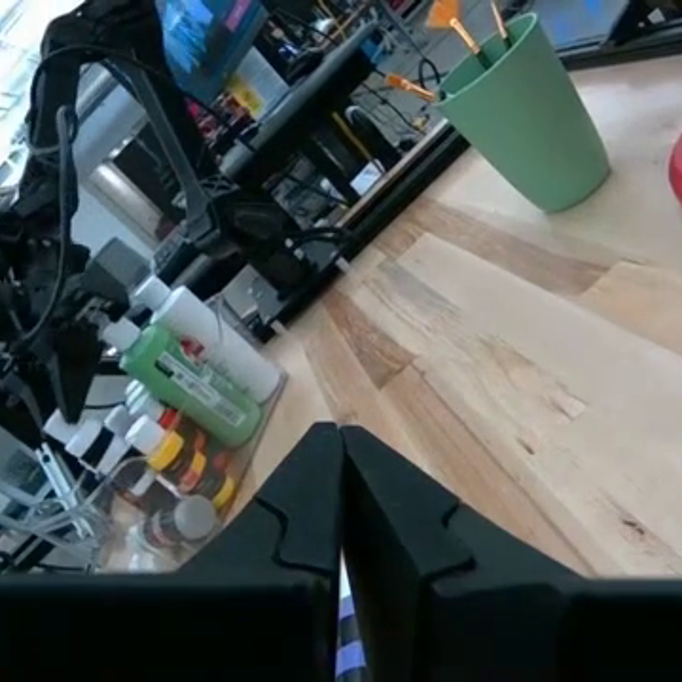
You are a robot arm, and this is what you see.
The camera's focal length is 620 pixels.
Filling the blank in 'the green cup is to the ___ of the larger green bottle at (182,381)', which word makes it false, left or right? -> left
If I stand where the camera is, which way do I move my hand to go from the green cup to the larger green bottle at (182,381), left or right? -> left
